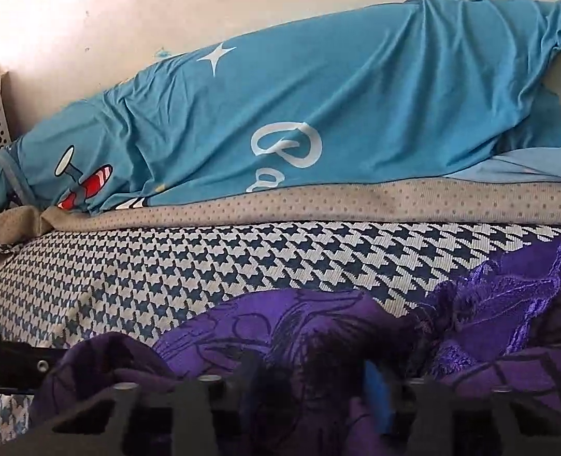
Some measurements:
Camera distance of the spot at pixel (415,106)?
29.2 centimeters

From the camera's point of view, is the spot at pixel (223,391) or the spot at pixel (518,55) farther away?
The spot at pixel (518,55)

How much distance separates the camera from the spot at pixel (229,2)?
40.8 centimeters

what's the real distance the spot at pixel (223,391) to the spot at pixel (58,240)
54.1 centimeters

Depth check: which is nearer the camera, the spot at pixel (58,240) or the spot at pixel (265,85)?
The spot at pixel (265,85)

